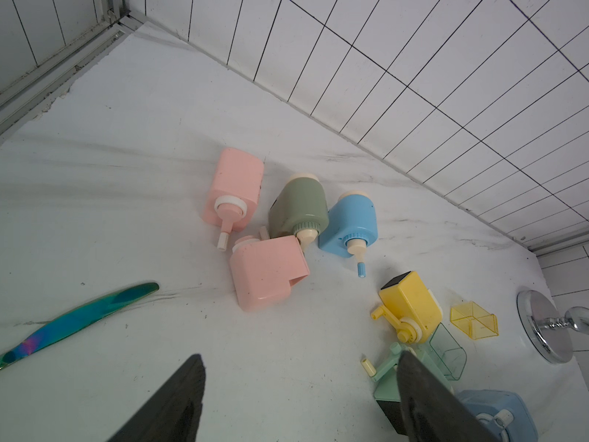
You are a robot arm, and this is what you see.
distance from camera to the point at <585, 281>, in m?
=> Approx. 0.660 m
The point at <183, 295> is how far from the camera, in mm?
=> Approx. 265 mm
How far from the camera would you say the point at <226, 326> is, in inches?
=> Approx. 10.7 in
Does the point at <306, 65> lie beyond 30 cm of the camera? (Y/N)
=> Y
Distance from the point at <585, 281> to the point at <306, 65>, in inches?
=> Approx. 34.4 in
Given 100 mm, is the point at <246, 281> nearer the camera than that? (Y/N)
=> N
